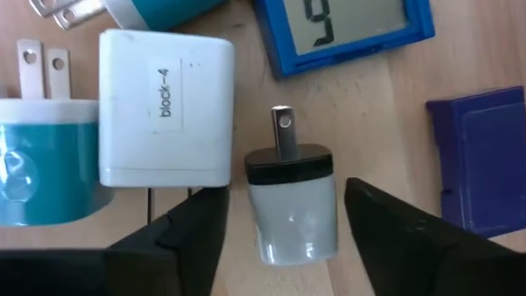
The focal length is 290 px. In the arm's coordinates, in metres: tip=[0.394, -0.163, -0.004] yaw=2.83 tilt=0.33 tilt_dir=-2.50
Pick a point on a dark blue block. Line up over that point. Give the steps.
Dark blue block: pixel (487, 158)
Where the gripper would land: (290, 189)
Gap right in the image ≈ 0.084 m
Gap up in the image ≈ 0.009 m
Image right, in the arm's axes = (cos(yaw), sin(yaw)) = (cos(2.83), sin(2.83)) = (-0.952, 0.307)
Image up, in the arm's axes = (-sin(yaw), cos(yaw)) = (-0.307, -0.952)
Move = gap right * image right + gap up * image up = 0.084 * (-0.952, 0.307) + 0.009 * (-0.307, -0.952) = (-0.083, 0.017) m
Goal = tip + move = (0.394, -0.163) + (-0.083, 0.017) = (0.311, -0.146) m
Length of the move = sqrt((-0.083)^2 + 0.017^2) = 0.085 m
Already lined up (within 0.02 m)? 0.085 >= 0.02, so no
